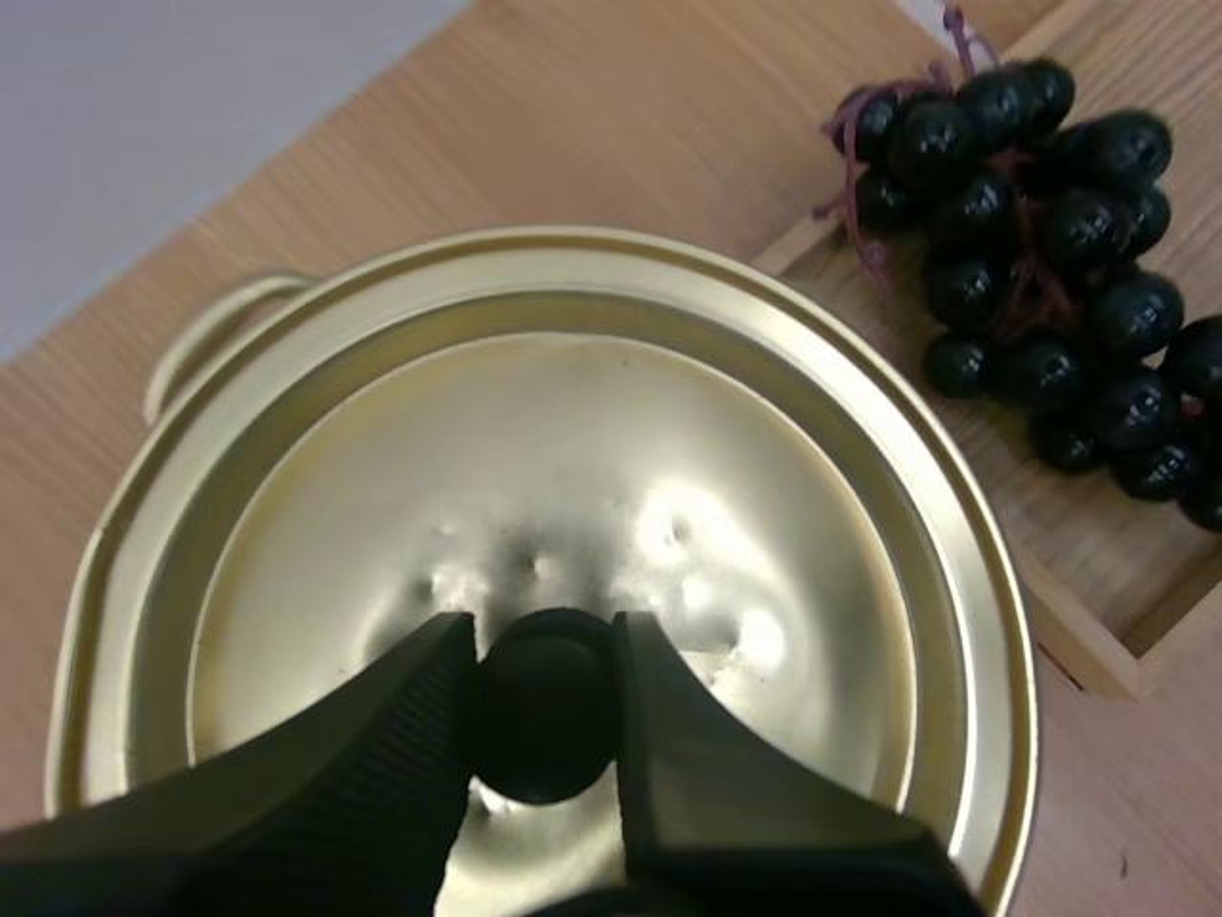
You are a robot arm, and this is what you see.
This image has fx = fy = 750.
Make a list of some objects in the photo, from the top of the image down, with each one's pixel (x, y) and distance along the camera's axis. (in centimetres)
- black grape bunch: [1037, 228]; 18.9 cm
- gold metal pot: [499, 426]; 14.7 cm
- wooden tray: [1119, 589]; 21.6 cm

